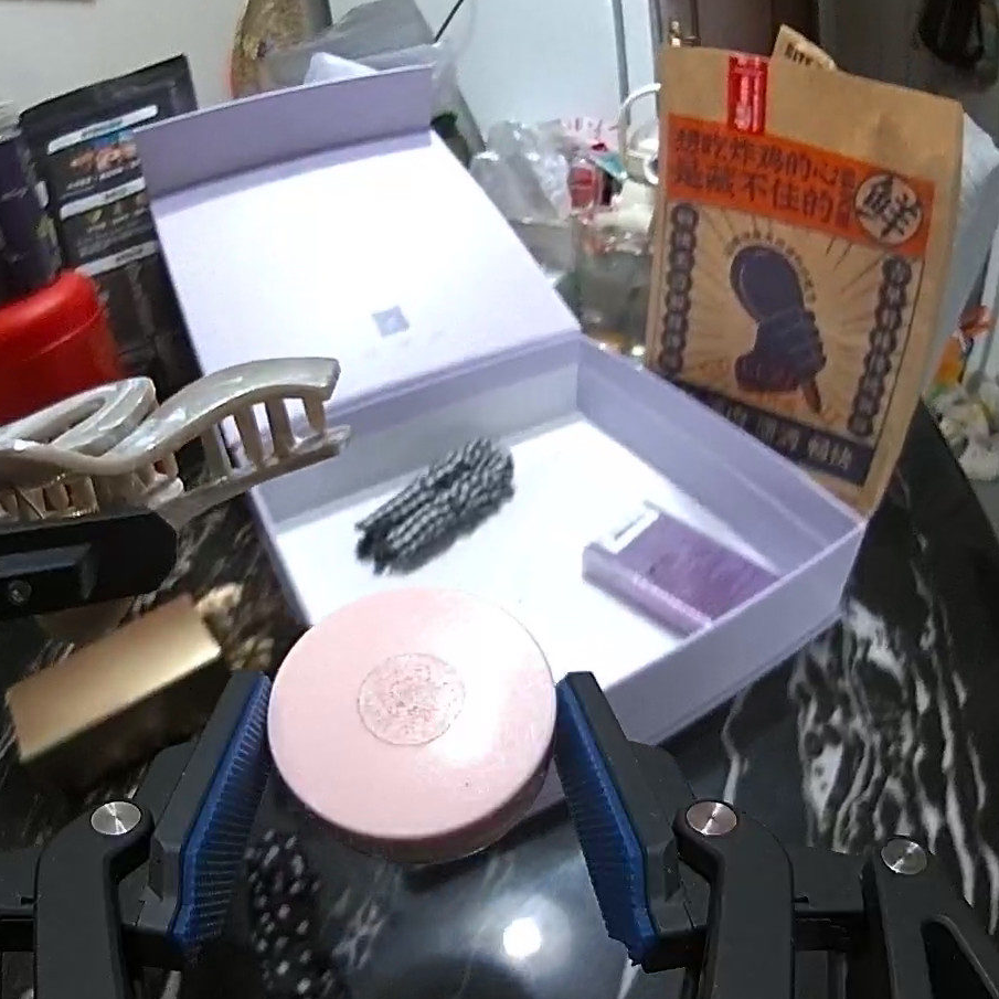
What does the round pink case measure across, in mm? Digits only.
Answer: 47
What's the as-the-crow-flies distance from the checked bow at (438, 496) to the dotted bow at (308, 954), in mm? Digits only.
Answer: 228
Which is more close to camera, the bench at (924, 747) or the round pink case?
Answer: round pink case
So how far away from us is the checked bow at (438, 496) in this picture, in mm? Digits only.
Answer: 351
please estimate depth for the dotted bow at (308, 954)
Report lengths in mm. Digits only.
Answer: 200
